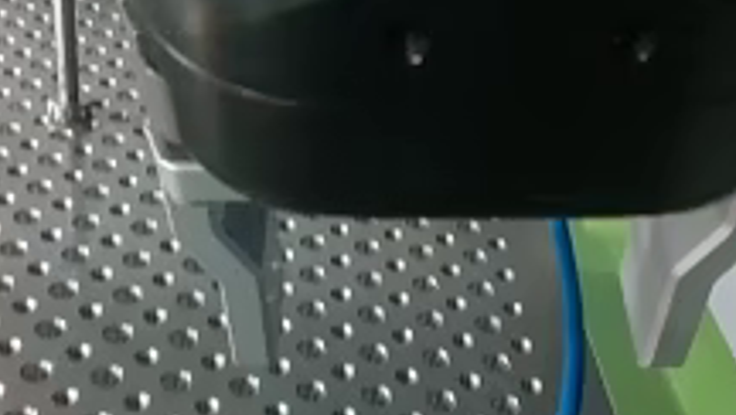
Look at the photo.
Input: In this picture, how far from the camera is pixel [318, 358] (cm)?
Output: About 31.9 centimeters
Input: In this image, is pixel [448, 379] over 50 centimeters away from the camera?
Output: No
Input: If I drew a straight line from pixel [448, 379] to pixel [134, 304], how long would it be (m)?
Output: About 0.103 meters
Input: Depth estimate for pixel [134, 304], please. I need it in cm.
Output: About 33.1 centimeters
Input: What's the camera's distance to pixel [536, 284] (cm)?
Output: About 37.1 centimeters
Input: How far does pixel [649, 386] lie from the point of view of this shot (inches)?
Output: About 12.9 inches
